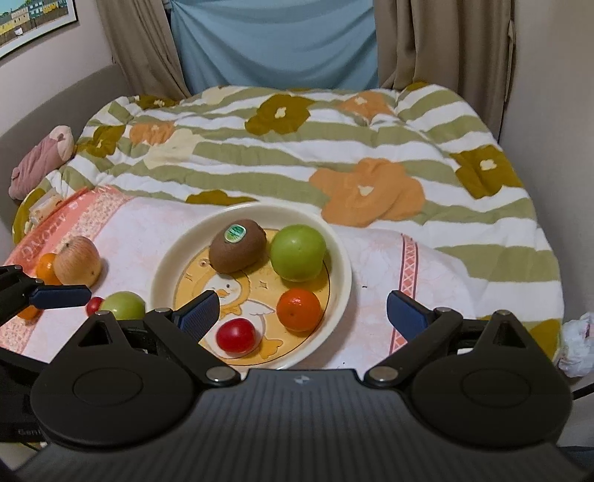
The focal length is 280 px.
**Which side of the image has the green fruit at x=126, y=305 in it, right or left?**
left

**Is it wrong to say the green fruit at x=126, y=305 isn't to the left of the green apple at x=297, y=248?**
yes

